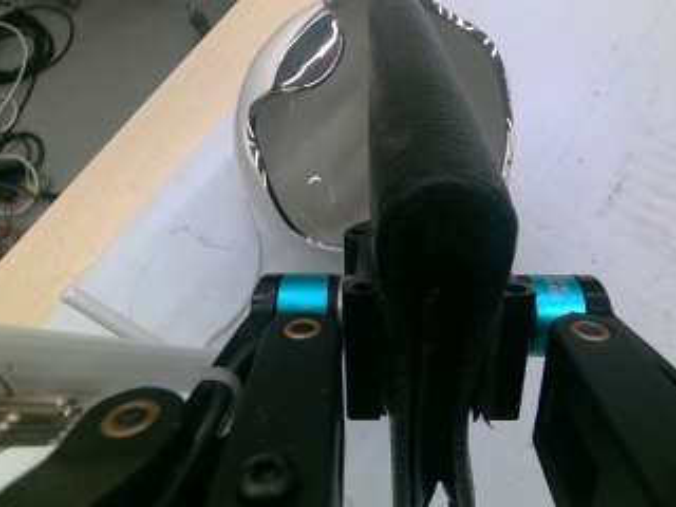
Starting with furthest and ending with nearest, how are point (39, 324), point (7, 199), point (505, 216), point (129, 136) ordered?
point (7, 199), point (129, 136), point (39, 324), point (505, 216)

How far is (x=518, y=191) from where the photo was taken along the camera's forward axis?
277 millimetres

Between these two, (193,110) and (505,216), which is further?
(193,110)

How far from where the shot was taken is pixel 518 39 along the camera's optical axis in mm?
303

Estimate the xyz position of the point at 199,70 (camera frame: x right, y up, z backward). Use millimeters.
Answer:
(-105, 140, -361)

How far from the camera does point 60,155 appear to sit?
1167 mm

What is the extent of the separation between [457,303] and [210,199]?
0.877ft

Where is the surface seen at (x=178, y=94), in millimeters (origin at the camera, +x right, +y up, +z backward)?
(-120, 121, -359)

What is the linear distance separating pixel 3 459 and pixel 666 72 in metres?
0.478

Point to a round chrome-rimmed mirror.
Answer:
(317,138)

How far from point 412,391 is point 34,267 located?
35.5 centimetres

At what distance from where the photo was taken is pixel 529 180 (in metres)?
0.277

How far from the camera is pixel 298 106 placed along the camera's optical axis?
19.2cm

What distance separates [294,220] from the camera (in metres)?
0.197

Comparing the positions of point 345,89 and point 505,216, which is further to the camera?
point 345,89

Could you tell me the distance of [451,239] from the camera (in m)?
0.066

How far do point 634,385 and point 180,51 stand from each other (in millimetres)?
1299

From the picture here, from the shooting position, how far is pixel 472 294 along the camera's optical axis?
0.069m
